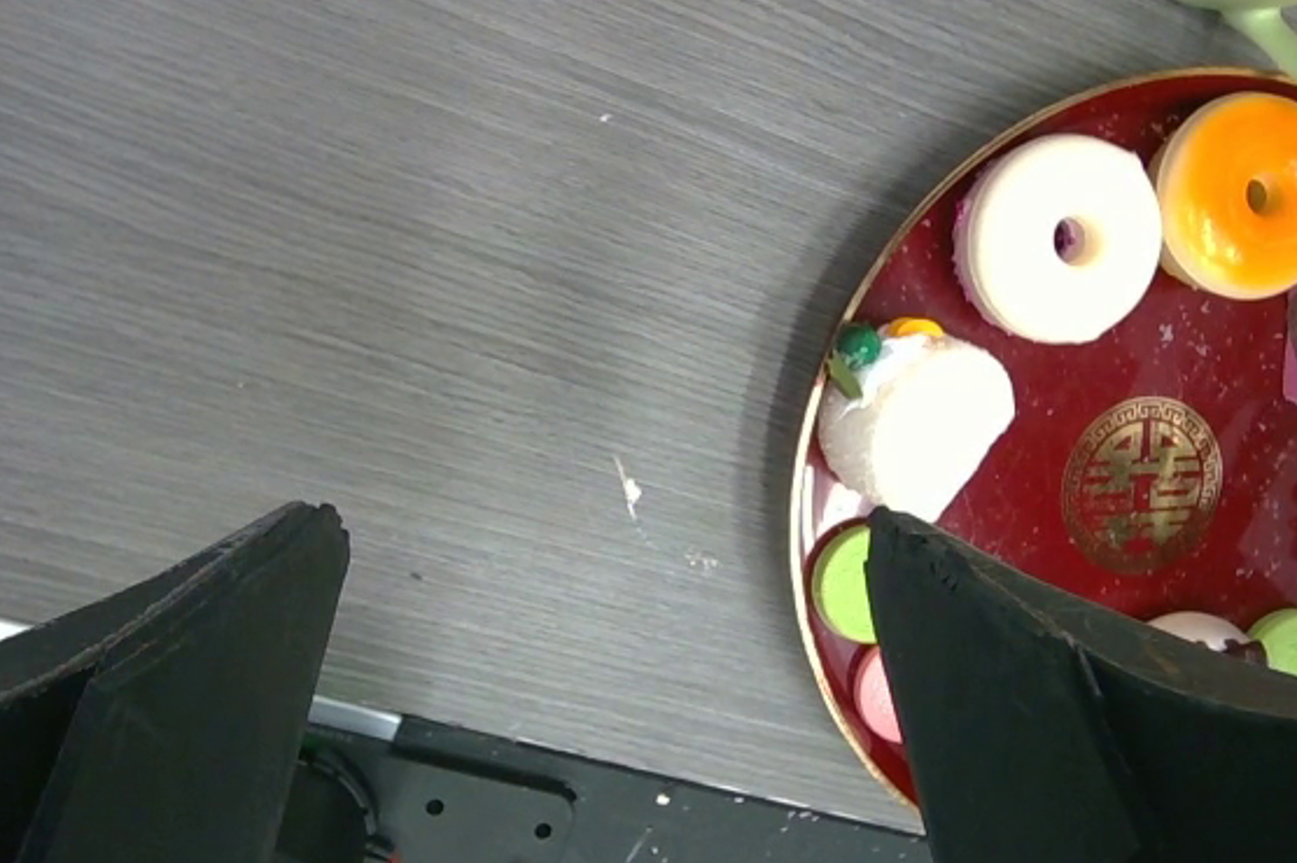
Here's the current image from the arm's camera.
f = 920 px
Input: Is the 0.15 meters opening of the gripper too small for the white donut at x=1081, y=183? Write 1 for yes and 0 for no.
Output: 0
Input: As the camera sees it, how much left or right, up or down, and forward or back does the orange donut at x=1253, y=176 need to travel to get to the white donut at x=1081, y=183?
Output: left: 0.065 meters; down: 0.006 meters; back: 0.012 meters
